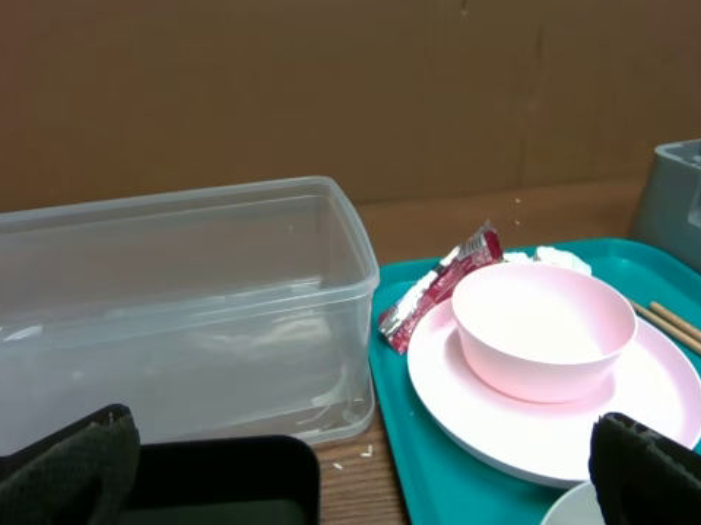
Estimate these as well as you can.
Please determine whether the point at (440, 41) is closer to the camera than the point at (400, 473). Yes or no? No
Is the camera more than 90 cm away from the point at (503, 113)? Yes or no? No
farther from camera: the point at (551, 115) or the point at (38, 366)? The point at (551, 115)
